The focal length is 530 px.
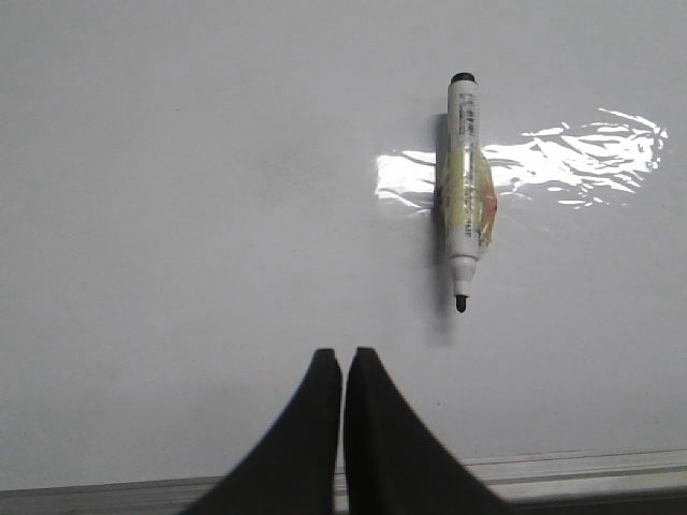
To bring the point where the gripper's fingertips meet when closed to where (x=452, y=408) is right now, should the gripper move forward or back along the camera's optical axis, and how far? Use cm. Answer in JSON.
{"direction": "forward", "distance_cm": 13.5}

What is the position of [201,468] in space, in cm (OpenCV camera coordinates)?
(-6.5, 10.6, 24.4)

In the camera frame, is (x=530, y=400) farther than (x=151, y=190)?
No

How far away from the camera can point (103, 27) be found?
324 mm

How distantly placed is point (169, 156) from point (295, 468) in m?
0.255

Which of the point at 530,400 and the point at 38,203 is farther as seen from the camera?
the point at 38,203

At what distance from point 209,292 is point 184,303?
0.014 meters

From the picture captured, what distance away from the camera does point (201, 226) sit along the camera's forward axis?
282 mm

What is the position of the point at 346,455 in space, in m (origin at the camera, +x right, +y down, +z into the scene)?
(0.000, 0.041, 0.098)

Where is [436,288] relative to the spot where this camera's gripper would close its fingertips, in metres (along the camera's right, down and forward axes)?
(0.047, -0.006, 0.154)

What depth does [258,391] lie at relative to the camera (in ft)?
0.837

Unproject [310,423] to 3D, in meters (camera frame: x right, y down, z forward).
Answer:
(-0.005, 0.029, 0.082)

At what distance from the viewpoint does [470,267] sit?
24.8 cm

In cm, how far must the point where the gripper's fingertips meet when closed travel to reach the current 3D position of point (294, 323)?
15.2

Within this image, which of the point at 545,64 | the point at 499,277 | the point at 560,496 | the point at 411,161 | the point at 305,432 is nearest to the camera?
the point at 305,432

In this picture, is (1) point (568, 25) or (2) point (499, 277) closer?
(2) point (499, 277)

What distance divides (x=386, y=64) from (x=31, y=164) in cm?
20.8

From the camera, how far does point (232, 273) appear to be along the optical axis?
274 millimetres

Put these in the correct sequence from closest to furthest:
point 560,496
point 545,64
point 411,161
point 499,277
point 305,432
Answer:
point 305,432 < point 560,496 < point 499,277 < point 411,161 < point 545,64

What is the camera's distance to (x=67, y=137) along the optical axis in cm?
30.0

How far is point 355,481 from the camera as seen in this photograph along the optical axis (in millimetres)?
87

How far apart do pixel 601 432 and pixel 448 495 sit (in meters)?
0.220

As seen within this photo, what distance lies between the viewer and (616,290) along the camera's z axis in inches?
10.63

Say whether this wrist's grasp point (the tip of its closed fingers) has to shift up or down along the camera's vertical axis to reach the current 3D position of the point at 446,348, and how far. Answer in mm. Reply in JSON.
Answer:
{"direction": "down", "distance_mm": 22}

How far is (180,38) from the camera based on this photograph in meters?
0.322

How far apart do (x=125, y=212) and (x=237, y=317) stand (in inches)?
3.35

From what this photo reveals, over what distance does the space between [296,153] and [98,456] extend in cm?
17.8
